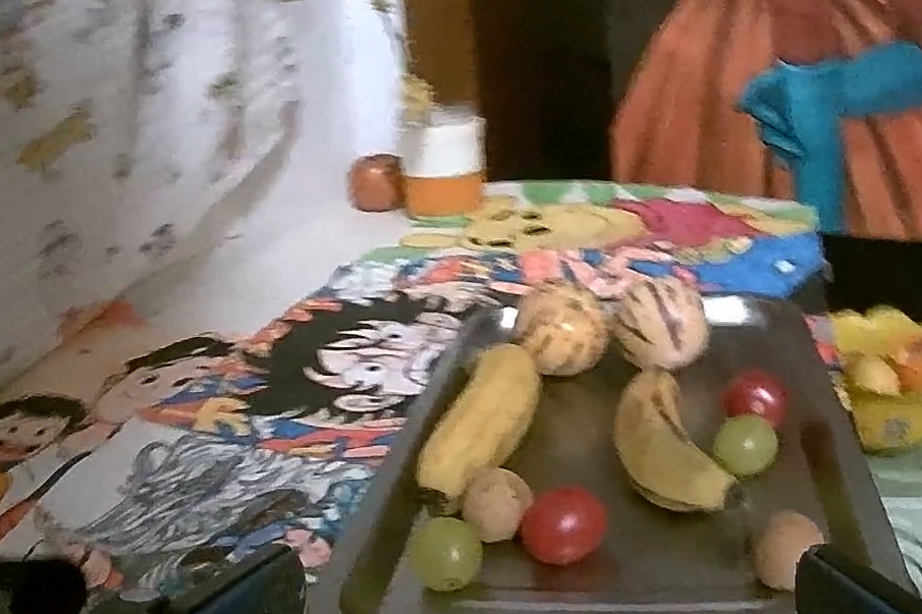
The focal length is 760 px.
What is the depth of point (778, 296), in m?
0.458
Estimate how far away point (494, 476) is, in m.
0.292
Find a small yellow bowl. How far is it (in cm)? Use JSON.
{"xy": [900, 419], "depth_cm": 72.8}
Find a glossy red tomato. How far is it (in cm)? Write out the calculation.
Position in the image: (563, 524)
Edge pixels: (540, 563), (588, 491)
Span in pixels = sqrt((588 - 540)**2 + (563 - 491)**2) = 87 px
True span ~ 3.2 cm
Depth = focal length * true span / span in pixels = 760 * 3.2 / 87 = 28.0 cm
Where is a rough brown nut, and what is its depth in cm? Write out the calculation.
Position in the image: (493, 499)
Edge pixels: (467, 489), (521, 519)
Span in pixels = sqrt((521 - 467)**2 + (519 - 489)**2) = 62 px
True span ~ 2.4 cm
Depth = focal length * true span / span in pixels = 760 * 2.4 / 62 = 29.4 cm
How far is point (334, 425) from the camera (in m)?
0.384
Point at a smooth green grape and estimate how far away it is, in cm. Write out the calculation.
Position in the image: (447, 554)
Edge pixels: (439, 593), (448, 516)
Span in pixels = sqrt((448 - 439)**2 + (593 - 516)**2) = 78 px
True span ~ 2.8 cm
Depth = focal length * true span / span in pixels = 760 * 2.8 / 78 = 27.3 cm
